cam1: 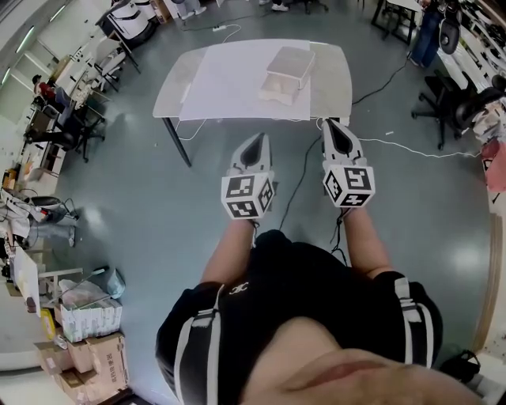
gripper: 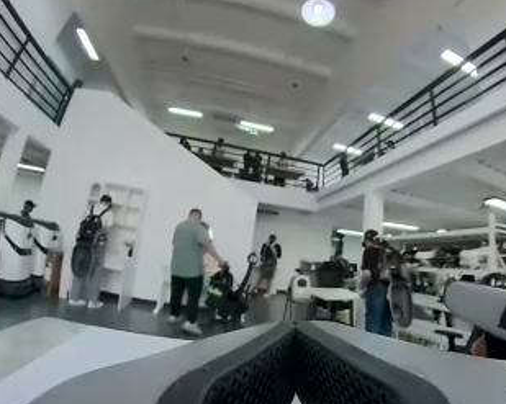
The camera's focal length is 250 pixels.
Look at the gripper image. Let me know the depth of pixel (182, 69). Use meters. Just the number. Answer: 6.27
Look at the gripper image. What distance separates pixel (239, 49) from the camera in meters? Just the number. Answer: 5.32
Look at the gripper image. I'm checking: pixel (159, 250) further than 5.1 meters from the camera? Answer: No
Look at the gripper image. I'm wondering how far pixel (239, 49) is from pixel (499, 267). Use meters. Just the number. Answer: 6.18
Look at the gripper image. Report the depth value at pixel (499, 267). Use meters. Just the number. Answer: 1.56
